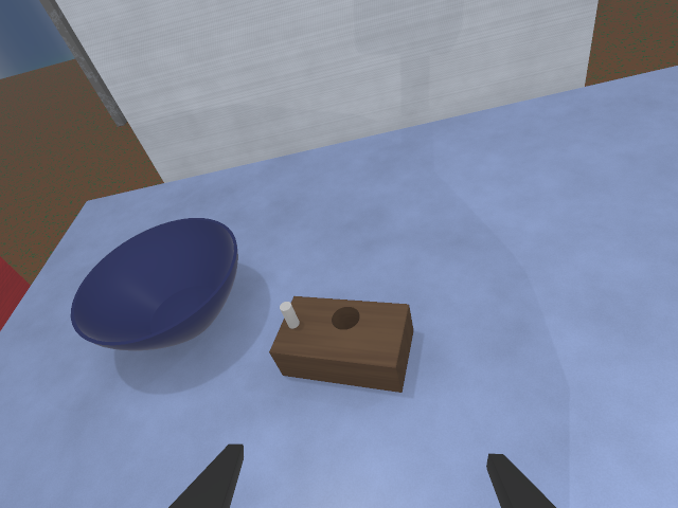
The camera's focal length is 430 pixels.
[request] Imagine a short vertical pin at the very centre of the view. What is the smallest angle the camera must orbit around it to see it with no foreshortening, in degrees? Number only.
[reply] 42
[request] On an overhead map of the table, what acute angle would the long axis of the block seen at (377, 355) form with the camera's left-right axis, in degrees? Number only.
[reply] 16
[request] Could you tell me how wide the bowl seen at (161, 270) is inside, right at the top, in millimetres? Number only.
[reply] 124
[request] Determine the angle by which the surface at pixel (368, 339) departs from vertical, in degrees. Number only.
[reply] 90
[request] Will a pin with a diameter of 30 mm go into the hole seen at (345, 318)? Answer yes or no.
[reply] no
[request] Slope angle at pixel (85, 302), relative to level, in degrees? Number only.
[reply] 70
